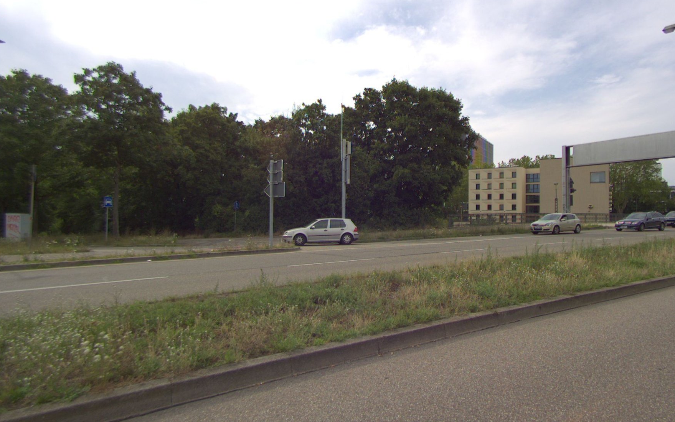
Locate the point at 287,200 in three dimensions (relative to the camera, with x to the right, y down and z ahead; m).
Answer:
(-3.67, -0.74, 28.36)

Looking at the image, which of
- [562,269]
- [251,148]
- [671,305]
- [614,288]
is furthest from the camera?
[251,148]

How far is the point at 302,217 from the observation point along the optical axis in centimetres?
2923

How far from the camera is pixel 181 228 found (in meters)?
36.2

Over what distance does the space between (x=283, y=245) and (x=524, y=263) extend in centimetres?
952

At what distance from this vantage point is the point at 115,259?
449 inches

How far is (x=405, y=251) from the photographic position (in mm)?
12684

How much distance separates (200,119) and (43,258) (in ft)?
82.9

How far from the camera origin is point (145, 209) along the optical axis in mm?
38560

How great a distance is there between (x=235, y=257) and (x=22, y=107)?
29.0 m

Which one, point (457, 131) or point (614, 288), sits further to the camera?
point (457, 131)

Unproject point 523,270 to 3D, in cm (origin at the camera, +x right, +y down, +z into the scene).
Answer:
(348, 106, 697)

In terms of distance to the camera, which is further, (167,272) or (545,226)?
(545,226)

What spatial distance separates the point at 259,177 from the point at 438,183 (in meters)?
13.7

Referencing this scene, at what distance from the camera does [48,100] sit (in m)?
29.5

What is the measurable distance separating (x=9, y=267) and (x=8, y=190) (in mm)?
30273

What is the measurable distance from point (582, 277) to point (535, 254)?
211cm

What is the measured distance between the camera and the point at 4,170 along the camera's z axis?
31.7 m

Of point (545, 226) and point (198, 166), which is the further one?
point (198, 166)

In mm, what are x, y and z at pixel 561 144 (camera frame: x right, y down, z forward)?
(19536, -5577, 32430)

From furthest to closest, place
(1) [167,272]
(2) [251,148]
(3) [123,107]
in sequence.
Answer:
1. (2) [251,148]
2. (3) [123,107]
3. (1) [167,272]

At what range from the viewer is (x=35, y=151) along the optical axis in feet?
92.1

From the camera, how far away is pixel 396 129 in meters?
33.7
